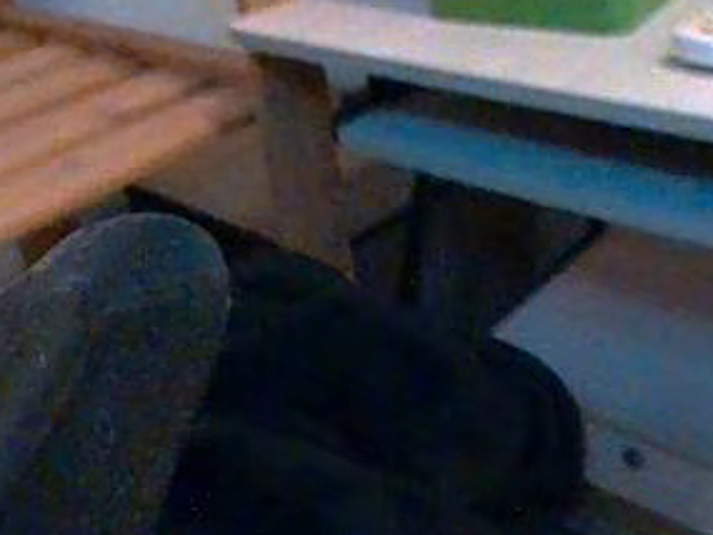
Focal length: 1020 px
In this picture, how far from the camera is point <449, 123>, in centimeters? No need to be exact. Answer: 61 cm
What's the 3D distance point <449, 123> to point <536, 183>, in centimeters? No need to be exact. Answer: 8 cm
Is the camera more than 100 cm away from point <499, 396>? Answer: no
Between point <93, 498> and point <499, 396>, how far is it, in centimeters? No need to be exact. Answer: 48 cm
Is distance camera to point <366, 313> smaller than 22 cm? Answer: no
